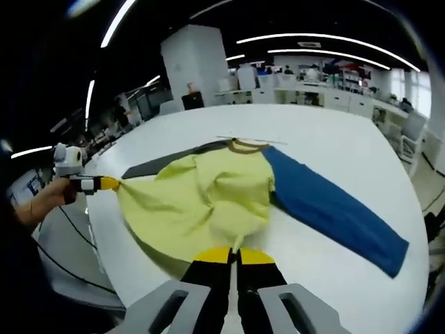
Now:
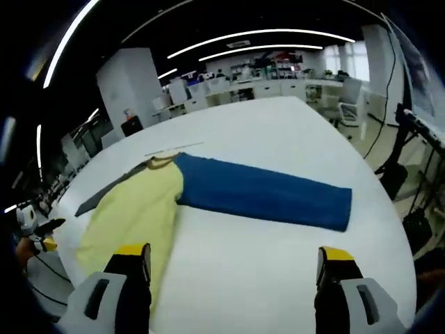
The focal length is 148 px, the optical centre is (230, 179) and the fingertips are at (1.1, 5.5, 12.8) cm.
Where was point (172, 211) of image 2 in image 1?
[261, 206]
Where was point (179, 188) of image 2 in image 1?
[269, 183]
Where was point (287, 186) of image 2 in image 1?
[361, 217]
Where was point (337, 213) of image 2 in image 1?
[393, 260]
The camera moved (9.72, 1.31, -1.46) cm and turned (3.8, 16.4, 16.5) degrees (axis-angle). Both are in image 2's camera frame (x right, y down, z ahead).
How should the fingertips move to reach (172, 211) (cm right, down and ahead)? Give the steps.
In image 1: (261, 206)
Lens distortion: too large to triangulate
Estimated depth ≈ 24.3 cm
Right of the camera ≈ -10.4 cm
Down from the camera ≈ 5.7 cm
From the fingertips = (right, down, depth) - fingertips = (-10.4, 5.7, 24.3) - (1.1, 5.5, 12.8) = (-11.5, 0.2, 11.5) cm
Is that point where the fingertips would close? no
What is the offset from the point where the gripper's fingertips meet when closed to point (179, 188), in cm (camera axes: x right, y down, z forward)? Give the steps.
In image 1: (269, 183)
Lens distortion: small
With the camera's turn undone = (269, 183) rotated by (-3.8, -16.4, -16.5) degrees = (227, 188)
Disparity in x = 227 - 179 = 48 px
Pixels from centre = 227 - 230 = -3 px
Depth = (focal length * move right - pixels from centre * move ahead) / disparity = (148 * 9.72 - (-3) * (-1.46)) / 48 = (1438.56 - 4.38) / 48 = 1434.18 / 48 = 29.9 cm
Right of the camera ≈ -10.9 cm
Down from the camera ≈ 2.0 cm
From the fingertips = (right, down, depth) - fingertips = (-10.9, 2.0, 29.9) - (1.1, 5.5, 12.8) = (-12.0, -3.5, 17.1) cm
Is that point where the fingertips would close? no
